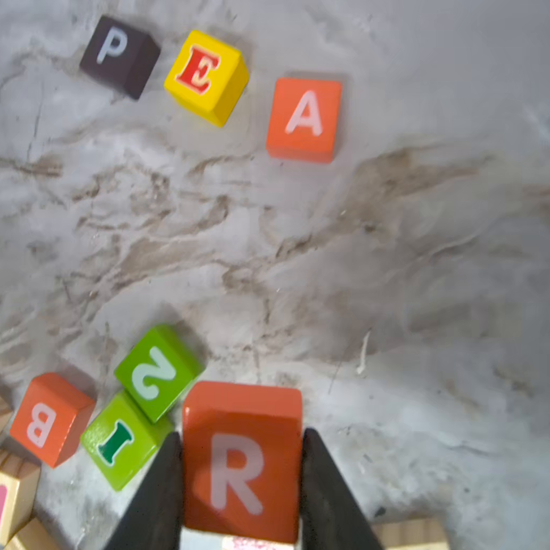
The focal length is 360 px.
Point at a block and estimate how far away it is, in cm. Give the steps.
Position in the image: (240, 421)
Edge pixels: (184, 459), (300, 465)
Apparent span = sqrt((300 - 184)**2 + (465 - 459)**2) = 116 px
Real span ~ 2.8 cm
Distance from the camera = focal length * real span / apparent span = 360 * 2.8 / 116 = 8.7 cm
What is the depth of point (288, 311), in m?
0.17
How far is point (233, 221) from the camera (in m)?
0.17
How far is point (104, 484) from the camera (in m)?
0.18
